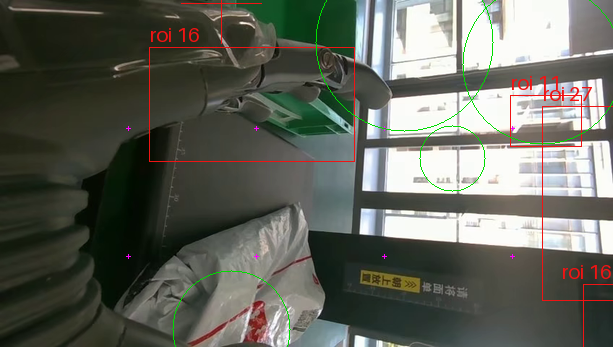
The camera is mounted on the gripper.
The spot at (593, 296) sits 40.6 cm from the camera.
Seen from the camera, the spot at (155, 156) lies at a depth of 30.0 cm.
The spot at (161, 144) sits 30.3 cm from the camera.
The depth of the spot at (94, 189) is 27.3 cm.
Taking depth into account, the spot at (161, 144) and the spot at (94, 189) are 7.0 cm apart.
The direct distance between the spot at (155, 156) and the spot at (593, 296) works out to 56.3 cm.
